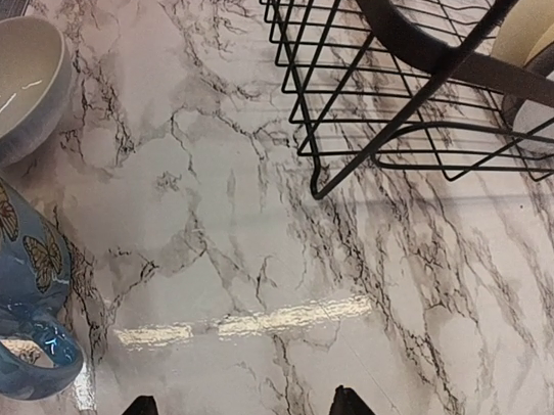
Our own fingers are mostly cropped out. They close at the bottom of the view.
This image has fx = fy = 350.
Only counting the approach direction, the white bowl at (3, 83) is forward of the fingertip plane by 19 centimetres.
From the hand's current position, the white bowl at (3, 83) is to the left.
